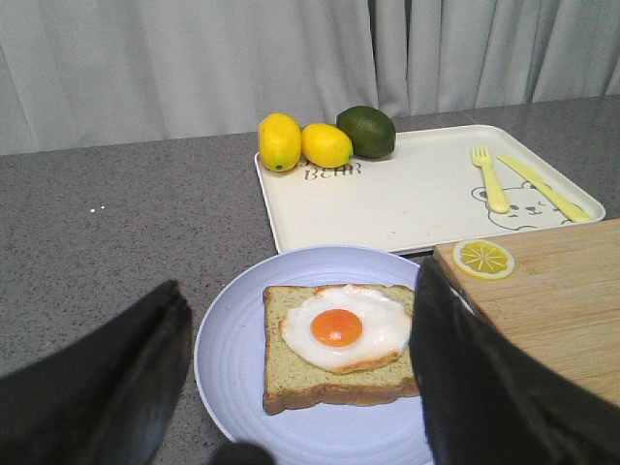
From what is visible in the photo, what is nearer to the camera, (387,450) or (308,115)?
(387,450)

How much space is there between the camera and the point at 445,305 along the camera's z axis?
9.9cm

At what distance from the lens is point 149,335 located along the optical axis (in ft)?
0.295

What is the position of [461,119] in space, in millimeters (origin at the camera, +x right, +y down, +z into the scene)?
(251, -152, 795)

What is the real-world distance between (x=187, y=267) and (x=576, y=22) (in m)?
0.728

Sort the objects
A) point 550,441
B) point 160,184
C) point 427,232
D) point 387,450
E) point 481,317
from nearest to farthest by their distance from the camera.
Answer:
point 550,441 < point 387,450 < point 481,317 < point 427,232 < point 160,184

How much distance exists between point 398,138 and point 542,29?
0.320m

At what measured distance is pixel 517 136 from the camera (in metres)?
0.737

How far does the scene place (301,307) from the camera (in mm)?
398

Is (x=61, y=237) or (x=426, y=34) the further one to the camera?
(x=426, y=34)

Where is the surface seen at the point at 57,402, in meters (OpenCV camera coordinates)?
(-0.035, 0.026, 0.065)

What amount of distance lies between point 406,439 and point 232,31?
55.8 centimetres

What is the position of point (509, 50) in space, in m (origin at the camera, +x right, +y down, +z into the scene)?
(0.330, -0.267, 0.797)

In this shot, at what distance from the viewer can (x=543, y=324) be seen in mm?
399

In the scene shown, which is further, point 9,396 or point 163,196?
point 163,196

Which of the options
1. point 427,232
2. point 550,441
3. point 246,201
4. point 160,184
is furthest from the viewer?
point 160,184

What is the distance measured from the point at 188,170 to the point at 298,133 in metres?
0.163

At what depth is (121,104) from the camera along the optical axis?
69.0 centimetres

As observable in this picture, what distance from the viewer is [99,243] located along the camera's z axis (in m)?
0.524

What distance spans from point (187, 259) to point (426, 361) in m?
0.425

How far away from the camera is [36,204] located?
58.9 cm

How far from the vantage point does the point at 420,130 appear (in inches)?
30.08

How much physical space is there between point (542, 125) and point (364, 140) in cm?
32.9
